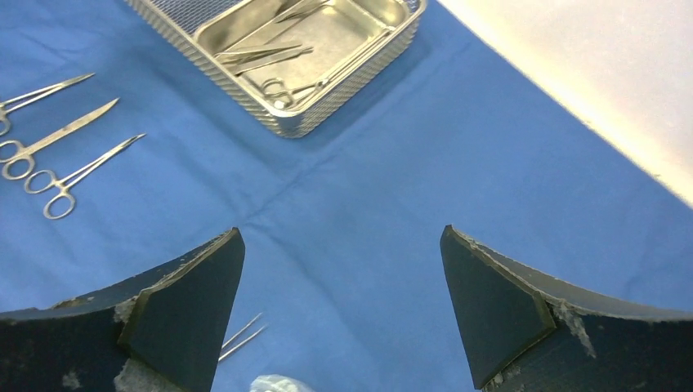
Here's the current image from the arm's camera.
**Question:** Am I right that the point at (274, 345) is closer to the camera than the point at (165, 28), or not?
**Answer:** Yes.

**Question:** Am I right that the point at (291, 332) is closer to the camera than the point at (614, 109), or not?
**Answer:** Yes.

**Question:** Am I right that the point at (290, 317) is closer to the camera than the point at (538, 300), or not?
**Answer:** No.

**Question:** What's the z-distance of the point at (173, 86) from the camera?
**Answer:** 42.4 cm.

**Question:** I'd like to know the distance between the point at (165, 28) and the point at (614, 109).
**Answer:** 56.7 cm.

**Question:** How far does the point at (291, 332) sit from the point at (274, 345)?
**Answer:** 1.9 cm.

